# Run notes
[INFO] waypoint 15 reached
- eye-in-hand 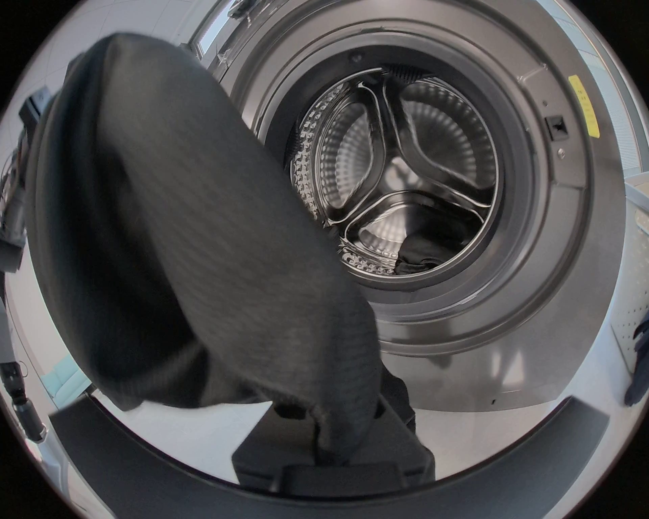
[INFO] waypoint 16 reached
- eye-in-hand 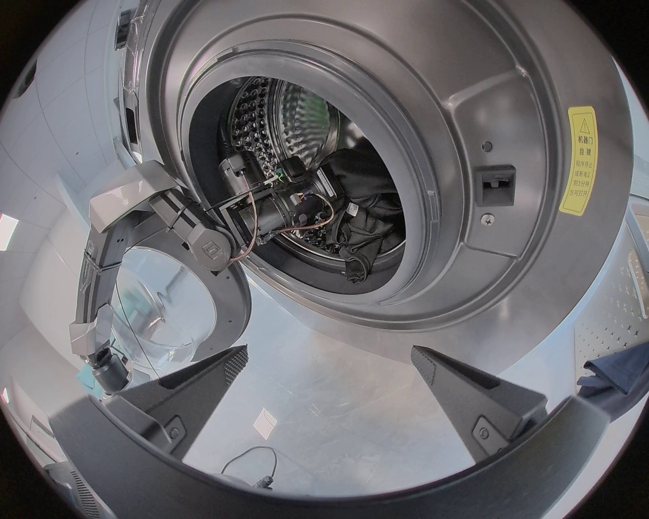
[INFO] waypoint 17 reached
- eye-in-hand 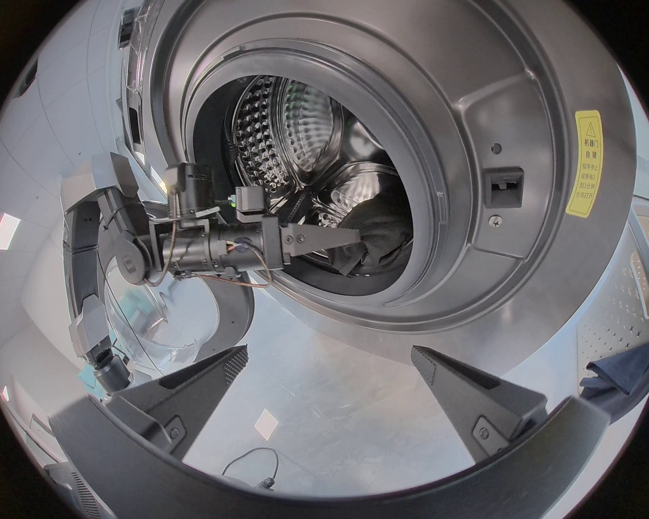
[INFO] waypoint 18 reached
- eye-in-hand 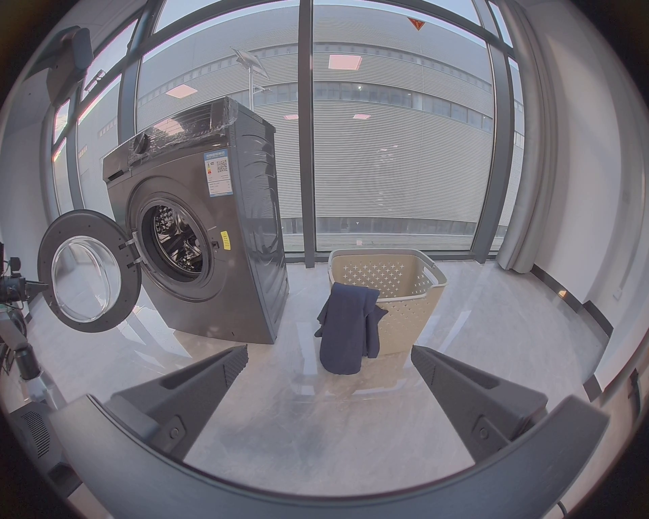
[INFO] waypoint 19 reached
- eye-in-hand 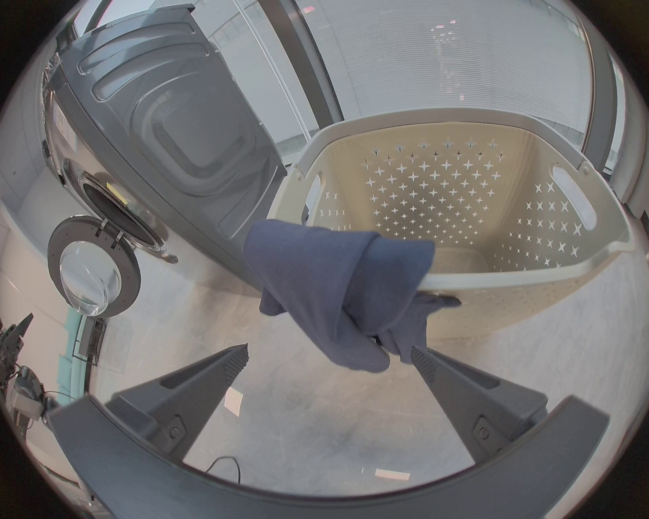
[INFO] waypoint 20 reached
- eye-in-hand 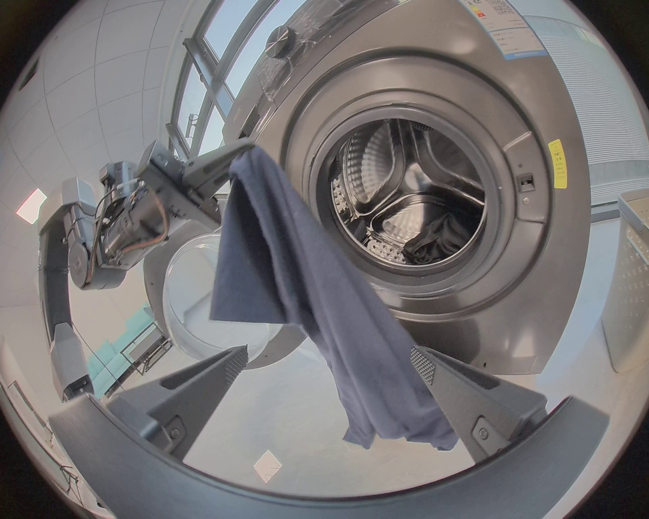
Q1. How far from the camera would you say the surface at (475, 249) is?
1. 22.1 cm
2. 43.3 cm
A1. 1

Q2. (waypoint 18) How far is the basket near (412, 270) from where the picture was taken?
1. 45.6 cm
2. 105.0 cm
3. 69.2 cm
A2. 3

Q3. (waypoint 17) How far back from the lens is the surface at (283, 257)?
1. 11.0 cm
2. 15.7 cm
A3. 2

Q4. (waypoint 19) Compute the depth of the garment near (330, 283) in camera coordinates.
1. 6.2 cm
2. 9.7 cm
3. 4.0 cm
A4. 2

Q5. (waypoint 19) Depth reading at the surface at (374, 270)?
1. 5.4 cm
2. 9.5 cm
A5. 2

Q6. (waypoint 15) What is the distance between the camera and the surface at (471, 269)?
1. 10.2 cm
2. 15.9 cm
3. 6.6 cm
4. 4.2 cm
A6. 2

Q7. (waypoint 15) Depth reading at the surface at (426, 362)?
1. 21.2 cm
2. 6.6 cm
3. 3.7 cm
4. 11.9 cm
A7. 1

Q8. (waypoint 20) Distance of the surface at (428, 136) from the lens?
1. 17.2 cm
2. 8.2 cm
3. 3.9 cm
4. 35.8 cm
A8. 4

